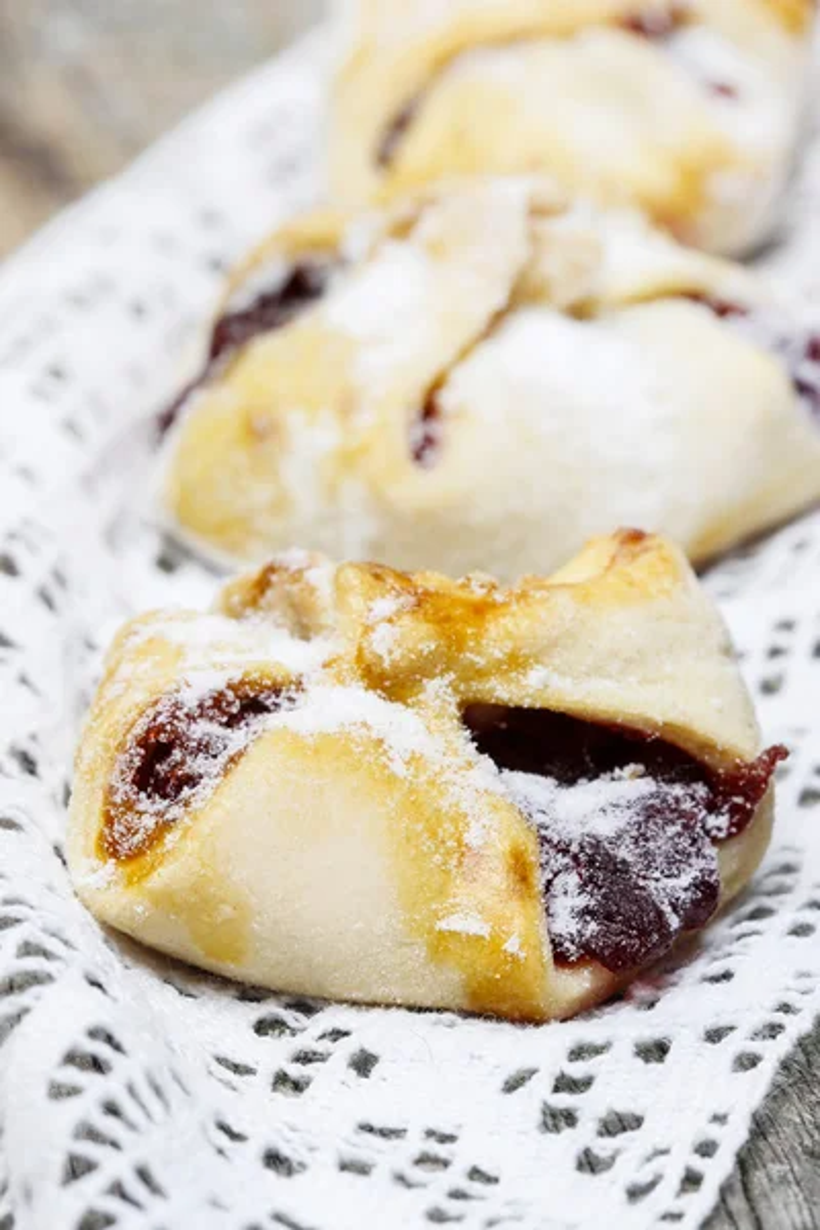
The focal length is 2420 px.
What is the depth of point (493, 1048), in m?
0.262
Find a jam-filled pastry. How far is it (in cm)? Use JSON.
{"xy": [427, 777], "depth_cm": 26.9}
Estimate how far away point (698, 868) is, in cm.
27.4
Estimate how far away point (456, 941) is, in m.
0.264
